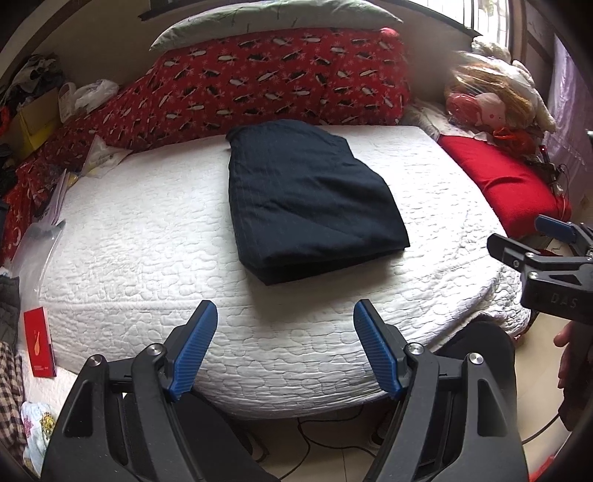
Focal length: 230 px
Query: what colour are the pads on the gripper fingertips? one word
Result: Blue
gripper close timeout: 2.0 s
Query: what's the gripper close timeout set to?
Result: The gripper close timeout is 2.0 s.
Query: Next, the distance between the white quilted mattress @ (148, 259) and the red patterned duvet @ (259, 81). Roughly is fine.
Result: approx. 477 mm
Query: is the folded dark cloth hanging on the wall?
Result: No, it's lying on the bed.
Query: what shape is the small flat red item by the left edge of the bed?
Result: It's rectangular.
